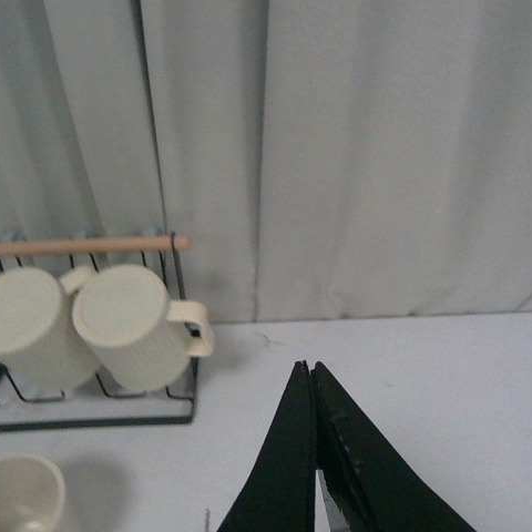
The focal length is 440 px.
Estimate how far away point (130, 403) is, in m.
0.452
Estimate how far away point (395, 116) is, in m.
0.399
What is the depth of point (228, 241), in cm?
47.3
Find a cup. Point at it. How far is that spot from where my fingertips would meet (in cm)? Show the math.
Where the fingertips would meet: at (290, 370), depth ≈ 10.0 cm
Cup: at (128, 318), depth ≈ 33.8 cm
Forward = object depth - fingertip depth = 33.8 - 10.0 = 23.8 cm
Right of the fingertips ≈ -10.5 cm
Down from the fingertips ≈ 1.4 cm
Straight-line distance = √(forward² + right² + down²) = √(23.8² + (-10.5)² + 1.4²) = 26.1 cm
